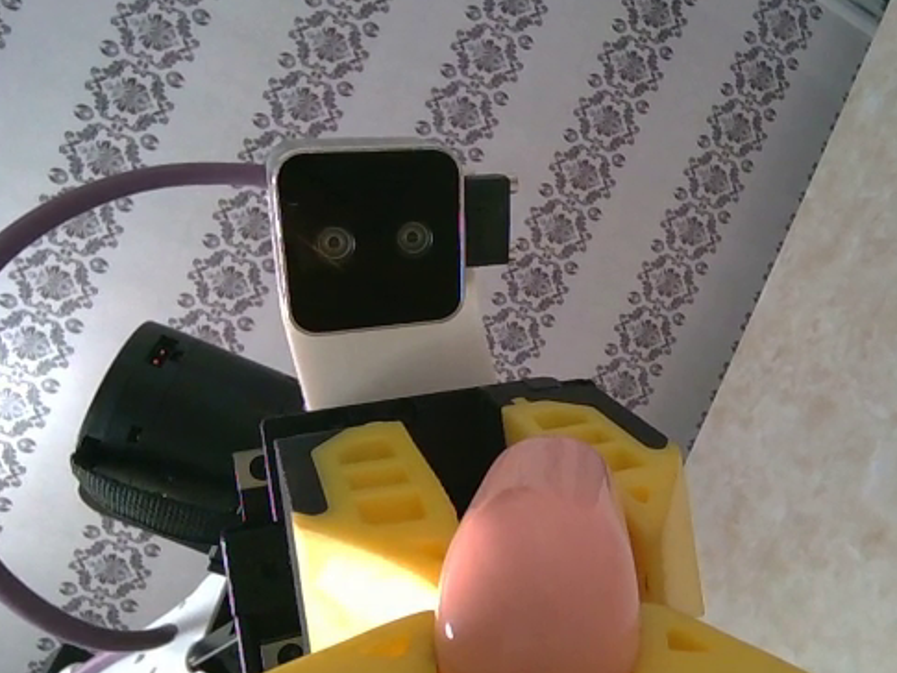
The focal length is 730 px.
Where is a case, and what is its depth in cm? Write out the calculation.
Pixel: (535, 609)
Opposite edges: (435, 624), (638, 624)
Span in the image = 638 − 435 = 203 px
Actual span ≈ 2.1 cm
Depth = focal length × actual span / span in the image = 730 × 2.1 / 203 = 7.6 cm
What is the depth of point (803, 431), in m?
0.58
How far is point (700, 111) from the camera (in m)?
0.76
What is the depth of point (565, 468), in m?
0.09
